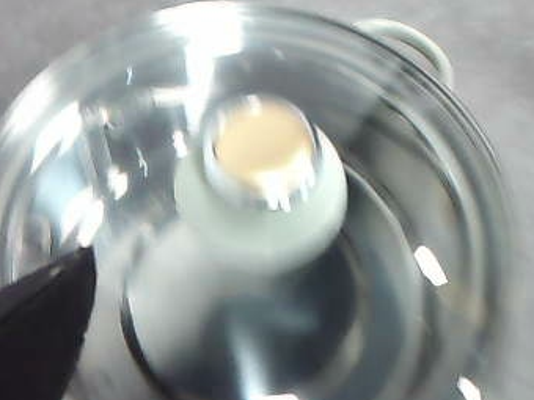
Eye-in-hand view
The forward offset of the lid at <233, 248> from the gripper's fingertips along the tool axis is 132 millimeters.
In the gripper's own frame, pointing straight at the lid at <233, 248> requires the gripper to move down.
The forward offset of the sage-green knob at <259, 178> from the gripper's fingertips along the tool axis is 131 millimeters.
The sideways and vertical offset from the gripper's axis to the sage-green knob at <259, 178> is 29 millimeters to the left and 42 millimeters down.
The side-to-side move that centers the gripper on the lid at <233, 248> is 41 millimeters to the left.
